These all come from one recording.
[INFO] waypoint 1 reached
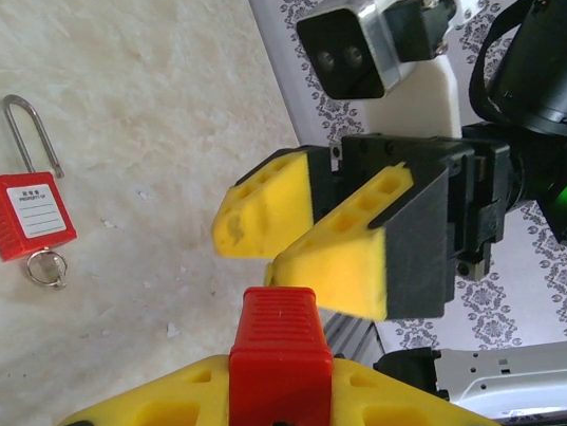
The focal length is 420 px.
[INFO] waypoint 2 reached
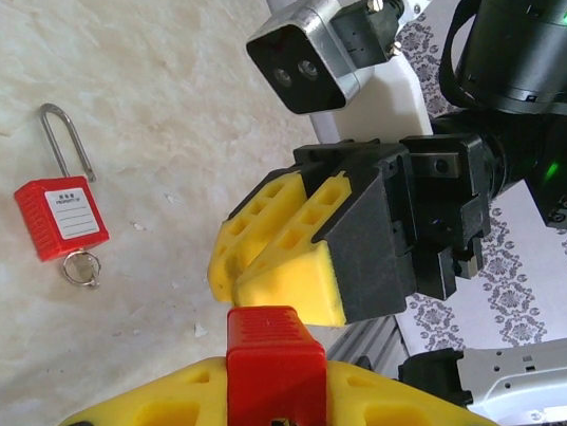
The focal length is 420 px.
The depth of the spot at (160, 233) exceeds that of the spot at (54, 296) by 9.5 cm.
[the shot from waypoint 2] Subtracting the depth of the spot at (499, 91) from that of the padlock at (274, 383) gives -11.6 cm.
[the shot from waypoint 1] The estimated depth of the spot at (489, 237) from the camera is 17.2 cm.
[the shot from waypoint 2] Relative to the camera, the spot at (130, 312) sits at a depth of 28.5 cm.
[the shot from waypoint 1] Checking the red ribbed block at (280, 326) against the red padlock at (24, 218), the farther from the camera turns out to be the red padlock.
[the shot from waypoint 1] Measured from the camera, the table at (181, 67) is 47.9 cm away.
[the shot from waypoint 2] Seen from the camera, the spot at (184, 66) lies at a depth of 45.8 cm.
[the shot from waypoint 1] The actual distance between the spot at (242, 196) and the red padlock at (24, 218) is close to 12.9 cm.
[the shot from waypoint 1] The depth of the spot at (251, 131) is 59.1 cm.
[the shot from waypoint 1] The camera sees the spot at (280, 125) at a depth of 70.0 cm.
